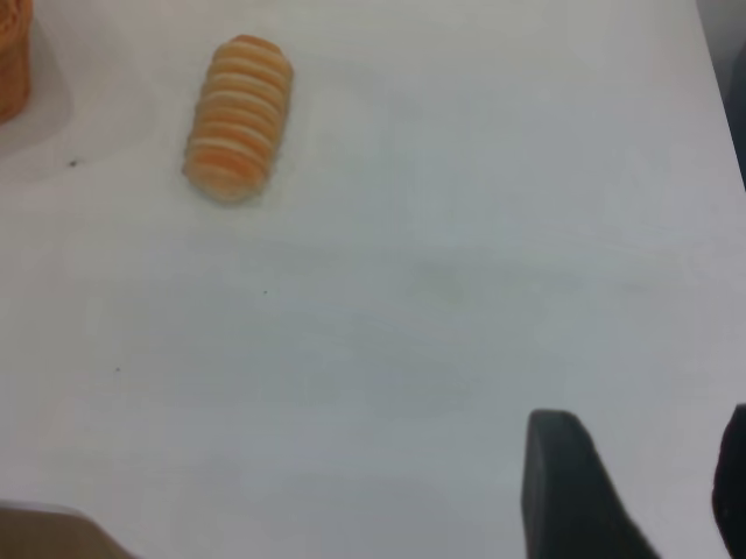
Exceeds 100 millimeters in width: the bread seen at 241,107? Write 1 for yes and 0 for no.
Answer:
0
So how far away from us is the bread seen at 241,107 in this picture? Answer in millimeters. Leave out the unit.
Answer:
515
